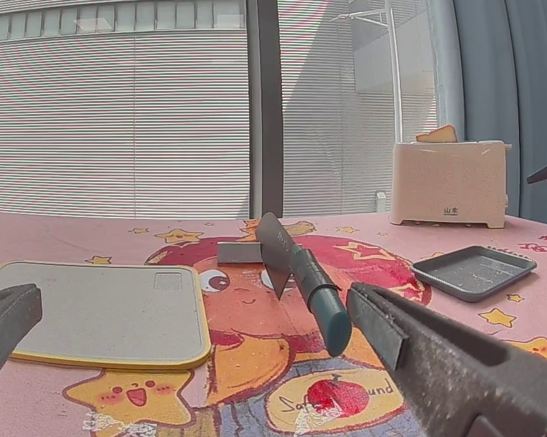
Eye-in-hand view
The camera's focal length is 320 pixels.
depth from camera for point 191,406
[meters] 0.204 meters.
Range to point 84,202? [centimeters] 96.3 centimeters.
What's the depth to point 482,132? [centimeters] 92.3 centimeters.
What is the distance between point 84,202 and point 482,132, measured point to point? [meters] 1.279 meters.
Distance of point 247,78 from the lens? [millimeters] 977 millimeters.
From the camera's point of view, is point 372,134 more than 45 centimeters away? Yes.
